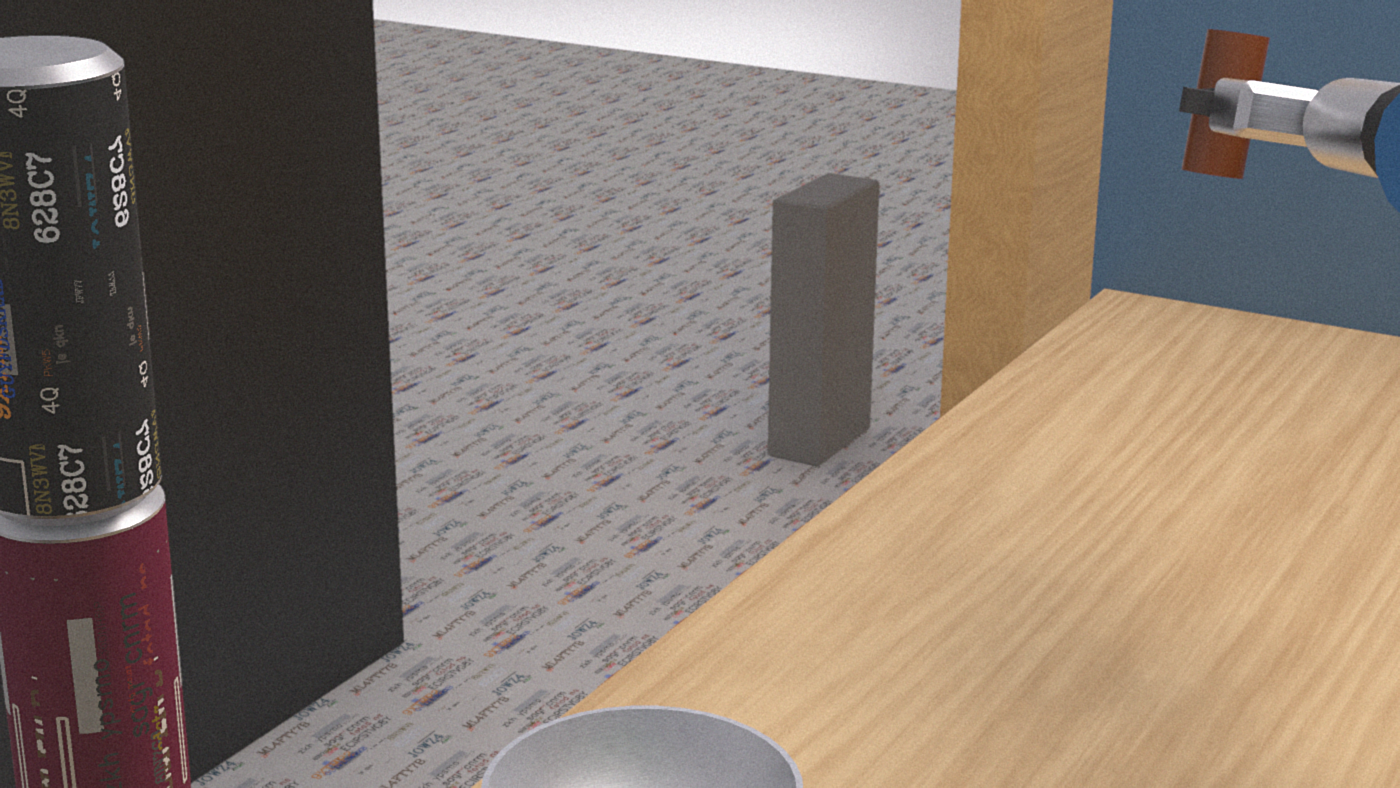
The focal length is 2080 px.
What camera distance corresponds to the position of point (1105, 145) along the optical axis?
1696 millimetres

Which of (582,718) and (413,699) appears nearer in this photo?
(582,718)

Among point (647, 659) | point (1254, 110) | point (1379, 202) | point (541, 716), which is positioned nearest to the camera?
point (1254, 110)

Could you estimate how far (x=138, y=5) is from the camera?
6.636 feet

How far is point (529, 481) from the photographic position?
311.5 centimetres

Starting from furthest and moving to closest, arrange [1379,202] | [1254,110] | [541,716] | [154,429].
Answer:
[541,716]
[1379,202]
[1254,110]
[154,429]

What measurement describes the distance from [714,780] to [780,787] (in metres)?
0.043

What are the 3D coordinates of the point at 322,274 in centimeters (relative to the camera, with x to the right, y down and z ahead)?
(-42.5, -13.5, 234.6)

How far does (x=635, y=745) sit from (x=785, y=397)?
7.211ft

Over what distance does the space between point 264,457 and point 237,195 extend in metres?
0.304

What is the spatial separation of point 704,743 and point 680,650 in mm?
161

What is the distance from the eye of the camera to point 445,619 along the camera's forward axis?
2.691 m

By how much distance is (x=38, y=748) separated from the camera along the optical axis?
63.2 cm

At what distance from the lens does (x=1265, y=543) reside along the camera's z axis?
126.4cm

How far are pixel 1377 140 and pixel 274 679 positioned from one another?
179.4cm

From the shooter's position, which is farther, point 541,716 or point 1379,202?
point 541,716

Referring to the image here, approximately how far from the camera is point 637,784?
97.1 cm

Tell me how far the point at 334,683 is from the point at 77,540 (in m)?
1.943

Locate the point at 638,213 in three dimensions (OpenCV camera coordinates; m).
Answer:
(-0.133, -0.389, 4.490)

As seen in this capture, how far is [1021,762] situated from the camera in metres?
1.023

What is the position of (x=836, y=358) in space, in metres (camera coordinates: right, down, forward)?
(0.207, -0.054, 3.153)

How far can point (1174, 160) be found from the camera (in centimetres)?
167.1

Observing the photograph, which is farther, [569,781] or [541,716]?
[541,716]
